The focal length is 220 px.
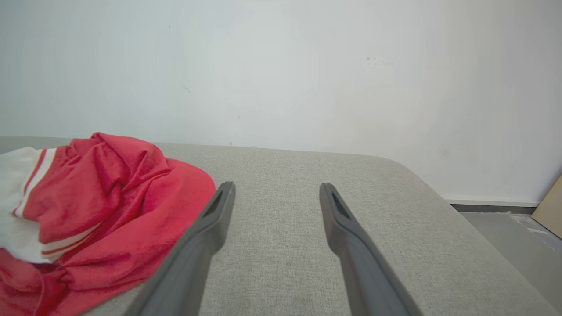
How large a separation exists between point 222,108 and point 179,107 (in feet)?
0.431

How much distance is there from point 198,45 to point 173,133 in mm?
285

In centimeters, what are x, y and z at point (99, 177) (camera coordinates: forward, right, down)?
(20.5, -17.4, 2.0)

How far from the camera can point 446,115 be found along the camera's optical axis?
2.178 feet

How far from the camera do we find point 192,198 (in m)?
0.226

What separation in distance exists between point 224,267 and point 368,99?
615mm

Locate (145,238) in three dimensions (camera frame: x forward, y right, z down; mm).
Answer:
(177, -111, 68)

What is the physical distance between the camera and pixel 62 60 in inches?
23.24

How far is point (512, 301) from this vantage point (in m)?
0.203

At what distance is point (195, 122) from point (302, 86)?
0.352m

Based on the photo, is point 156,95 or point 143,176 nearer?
point 143,176

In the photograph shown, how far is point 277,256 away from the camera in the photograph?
0.220 metres

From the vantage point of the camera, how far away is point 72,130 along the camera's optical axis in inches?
27.19

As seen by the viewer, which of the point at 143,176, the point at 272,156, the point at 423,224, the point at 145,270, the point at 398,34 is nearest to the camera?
the point at 145,270

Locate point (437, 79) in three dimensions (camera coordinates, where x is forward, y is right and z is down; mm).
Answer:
(613, 458, -227)

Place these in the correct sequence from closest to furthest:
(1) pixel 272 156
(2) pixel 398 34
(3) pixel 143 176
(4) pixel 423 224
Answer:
(3) pixel 143 176, (4) pixel 423 224, (1) pixel 272 156, (2) pixel 398 34

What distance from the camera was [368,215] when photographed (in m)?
0.291

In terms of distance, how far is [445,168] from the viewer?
0.771m

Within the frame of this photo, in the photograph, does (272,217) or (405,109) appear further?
(405,109)

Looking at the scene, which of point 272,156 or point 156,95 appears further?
point 156,95

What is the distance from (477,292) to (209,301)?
0.264 meters

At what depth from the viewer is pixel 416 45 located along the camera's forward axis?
574 mm

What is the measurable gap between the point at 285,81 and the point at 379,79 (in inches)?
10.70
